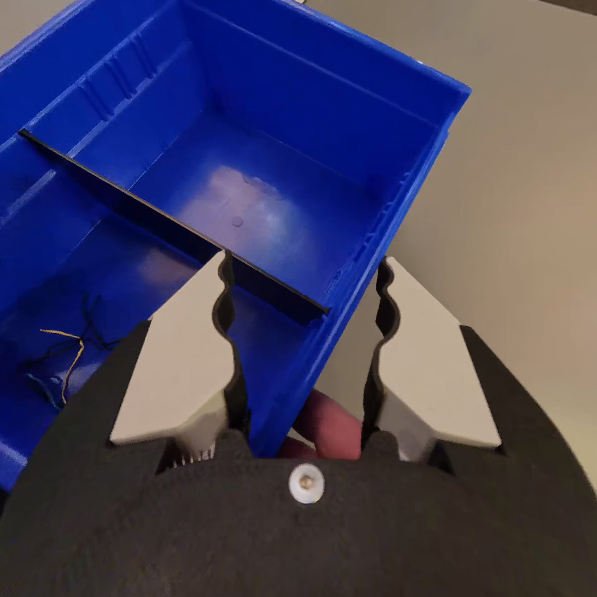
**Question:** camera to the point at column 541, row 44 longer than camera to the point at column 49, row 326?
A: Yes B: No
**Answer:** A

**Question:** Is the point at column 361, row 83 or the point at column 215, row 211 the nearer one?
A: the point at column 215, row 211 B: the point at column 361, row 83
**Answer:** B

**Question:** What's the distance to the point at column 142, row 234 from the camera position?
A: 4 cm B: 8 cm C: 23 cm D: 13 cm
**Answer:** C

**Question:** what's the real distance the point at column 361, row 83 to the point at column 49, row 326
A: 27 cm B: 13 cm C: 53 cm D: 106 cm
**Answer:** A

